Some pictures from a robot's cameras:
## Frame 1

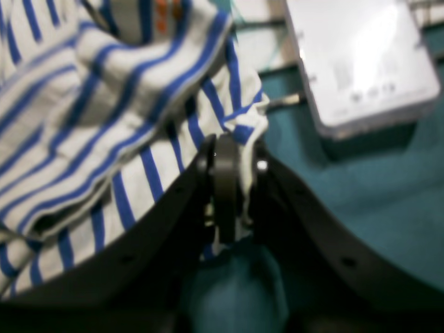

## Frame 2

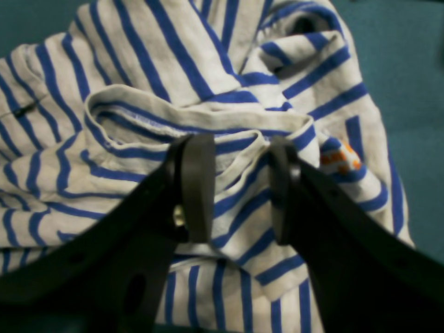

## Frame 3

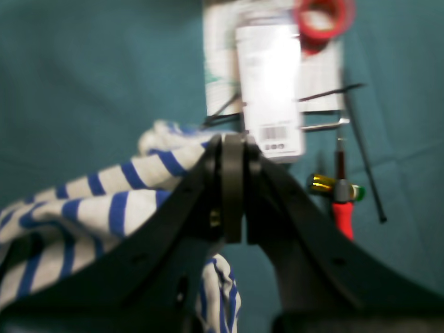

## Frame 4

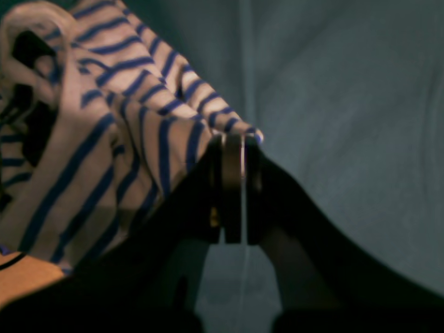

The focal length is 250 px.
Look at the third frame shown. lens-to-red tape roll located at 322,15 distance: 222 mm.
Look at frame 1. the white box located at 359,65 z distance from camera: 101 mm.
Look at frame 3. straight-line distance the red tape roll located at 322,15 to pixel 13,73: 266 mm.
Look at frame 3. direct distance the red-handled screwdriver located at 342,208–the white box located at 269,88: 116 mm.
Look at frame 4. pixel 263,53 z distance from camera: 191 mm.
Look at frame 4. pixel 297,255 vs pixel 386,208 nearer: Pixel 297,255.
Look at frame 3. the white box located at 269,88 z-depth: 204 mm.
